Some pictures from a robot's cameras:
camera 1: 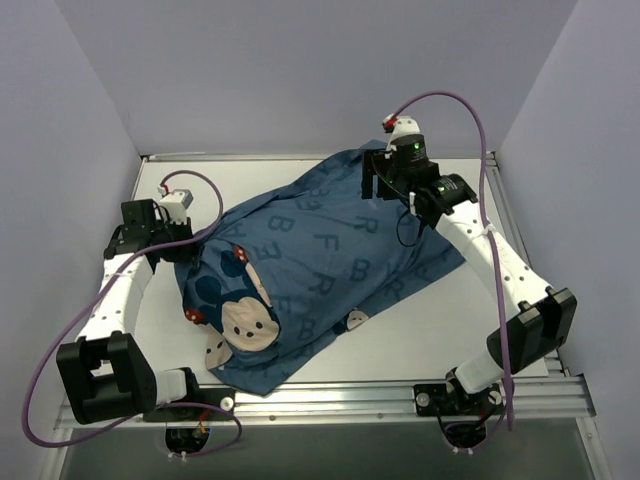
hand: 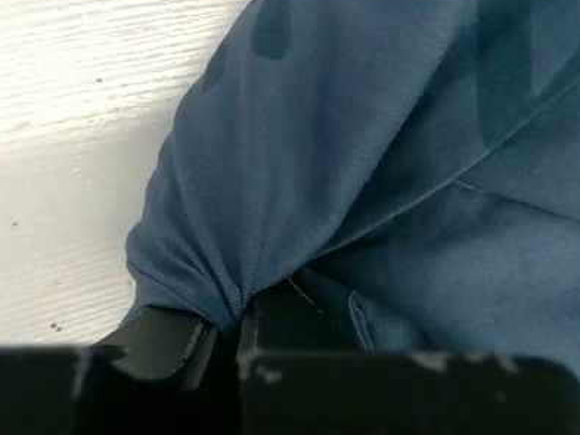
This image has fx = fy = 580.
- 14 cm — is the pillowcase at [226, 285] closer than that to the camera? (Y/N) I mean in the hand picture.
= Y
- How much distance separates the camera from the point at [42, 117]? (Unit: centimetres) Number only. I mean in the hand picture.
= 24.4
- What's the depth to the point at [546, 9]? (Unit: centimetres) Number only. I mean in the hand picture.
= 18.1
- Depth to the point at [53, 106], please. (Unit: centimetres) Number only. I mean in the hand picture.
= 24.4
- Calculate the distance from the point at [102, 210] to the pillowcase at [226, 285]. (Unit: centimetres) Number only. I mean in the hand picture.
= 17.4
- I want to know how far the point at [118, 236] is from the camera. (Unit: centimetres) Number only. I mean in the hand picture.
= 26.3
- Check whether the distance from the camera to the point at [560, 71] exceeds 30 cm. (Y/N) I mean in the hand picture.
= N
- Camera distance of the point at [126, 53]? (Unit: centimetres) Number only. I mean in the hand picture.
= 24.6
